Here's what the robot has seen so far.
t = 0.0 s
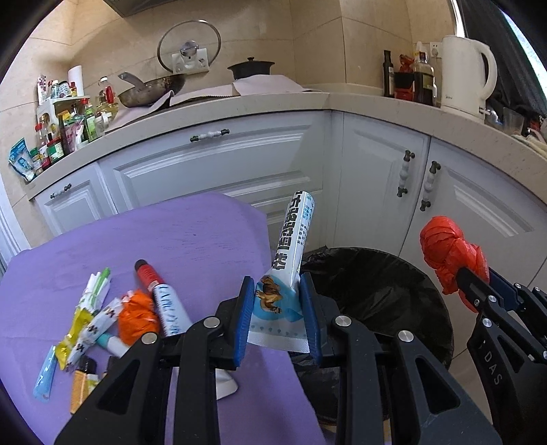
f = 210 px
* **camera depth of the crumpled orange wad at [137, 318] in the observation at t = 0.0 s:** 137 mm.
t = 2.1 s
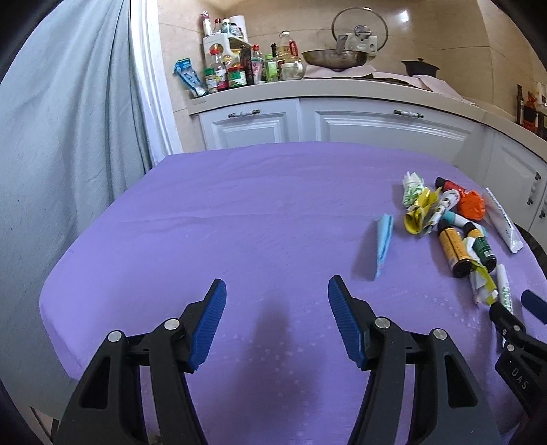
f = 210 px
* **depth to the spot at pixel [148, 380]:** 106 mm.
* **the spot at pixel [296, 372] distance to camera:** 114 mm.
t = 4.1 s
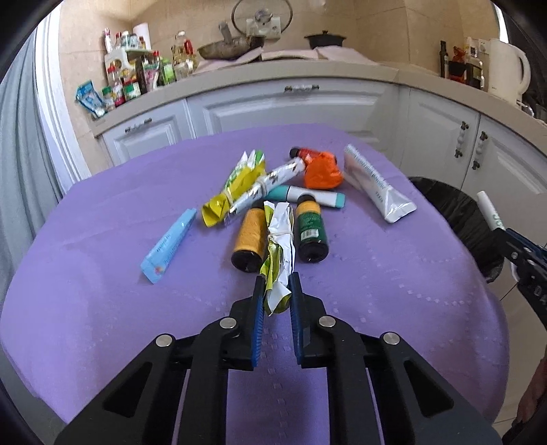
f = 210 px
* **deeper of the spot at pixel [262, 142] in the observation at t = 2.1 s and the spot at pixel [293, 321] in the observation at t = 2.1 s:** The spot at pixel [262, 142] in the observation at t = 2.1 s.
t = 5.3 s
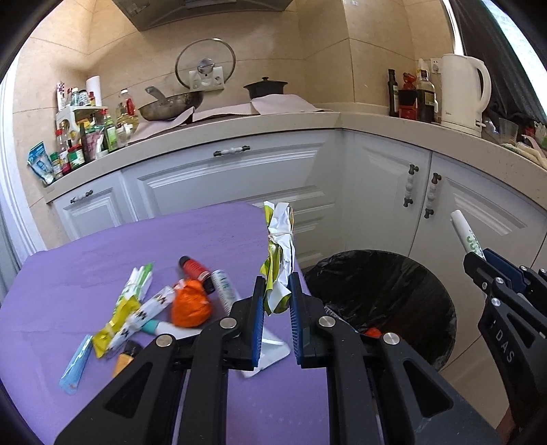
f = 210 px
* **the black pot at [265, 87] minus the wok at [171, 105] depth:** 124 mm.
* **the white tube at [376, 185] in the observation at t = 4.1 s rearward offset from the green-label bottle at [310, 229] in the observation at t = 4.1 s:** 33 mm.
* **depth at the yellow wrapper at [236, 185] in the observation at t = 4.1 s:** 213 mm.
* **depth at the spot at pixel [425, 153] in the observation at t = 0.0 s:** 348 mm.
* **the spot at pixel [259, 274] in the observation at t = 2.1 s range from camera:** 186 mm.
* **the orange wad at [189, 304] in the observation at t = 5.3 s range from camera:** 177 mm.
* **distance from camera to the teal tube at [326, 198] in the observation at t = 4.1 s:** 204 mm.
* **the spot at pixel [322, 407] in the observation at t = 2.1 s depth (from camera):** 92 mm.
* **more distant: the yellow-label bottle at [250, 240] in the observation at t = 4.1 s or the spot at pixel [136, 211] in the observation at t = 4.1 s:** The spot at pixel [136, 211] in the observation at t = 4.1 s.
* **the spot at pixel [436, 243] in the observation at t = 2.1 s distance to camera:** 181 mm.
